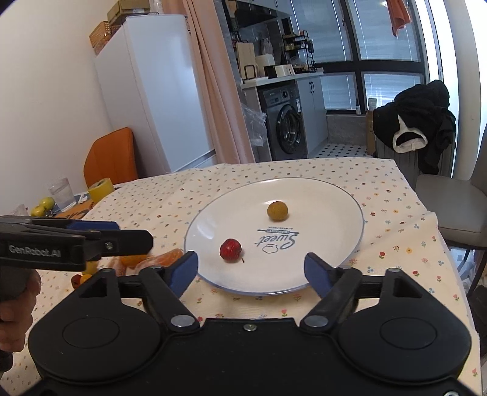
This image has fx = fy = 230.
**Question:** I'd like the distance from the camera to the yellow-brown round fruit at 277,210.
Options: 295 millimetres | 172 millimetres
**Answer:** 295 millimetres

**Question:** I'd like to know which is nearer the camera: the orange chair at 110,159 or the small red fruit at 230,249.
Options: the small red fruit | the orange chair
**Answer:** the small red fruit

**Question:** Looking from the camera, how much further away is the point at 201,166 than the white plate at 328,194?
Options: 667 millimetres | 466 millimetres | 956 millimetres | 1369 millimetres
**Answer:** 956 millimetres

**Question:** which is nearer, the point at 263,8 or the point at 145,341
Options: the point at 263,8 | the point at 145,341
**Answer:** the point at 145,341

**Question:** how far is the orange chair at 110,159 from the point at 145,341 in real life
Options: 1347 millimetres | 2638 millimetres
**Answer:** 1347 millimetres

